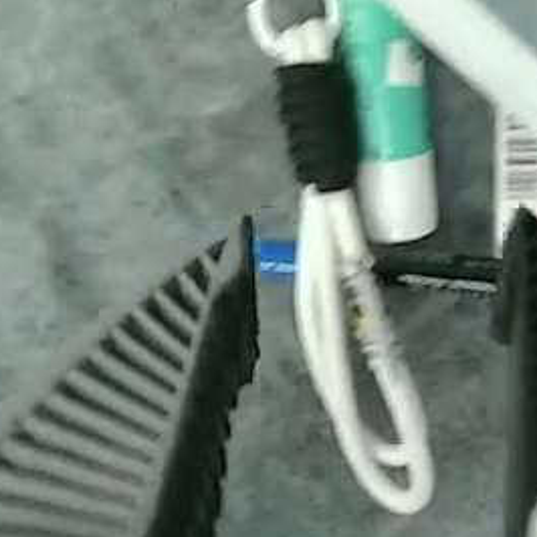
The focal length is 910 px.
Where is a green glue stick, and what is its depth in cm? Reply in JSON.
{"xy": [386, 122], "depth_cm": 22.5}
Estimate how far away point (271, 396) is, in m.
0.26
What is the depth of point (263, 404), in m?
0.26
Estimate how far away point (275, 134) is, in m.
0.24
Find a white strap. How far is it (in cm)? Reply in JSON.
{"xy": [315, 122], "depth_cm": 21.8}
